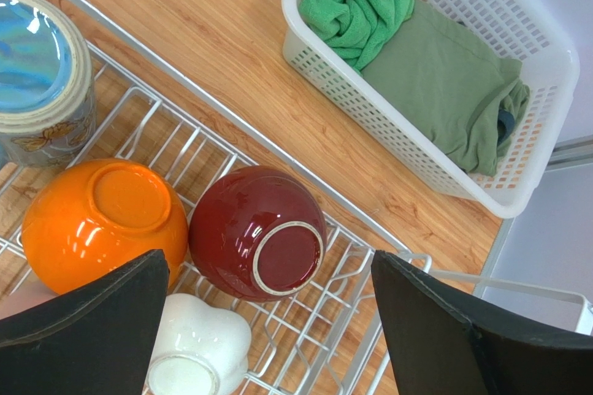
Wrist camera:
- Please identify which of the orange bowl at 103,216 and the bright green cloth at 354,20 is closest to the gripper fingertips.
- the orange bowl
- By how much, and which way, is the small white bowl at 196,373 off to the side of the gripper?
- 5.4 centimeters left
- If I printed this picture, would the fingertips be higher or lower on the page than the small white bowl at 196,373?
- higher
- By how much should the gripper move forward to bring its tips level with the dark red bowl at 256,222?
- 9.5 centimeters
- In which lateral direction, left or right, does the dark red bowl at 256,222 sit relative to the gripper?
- left
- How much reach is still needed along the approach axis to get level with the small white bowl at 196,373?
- 1.0 centimeters
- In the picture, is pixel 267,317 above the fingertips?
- no
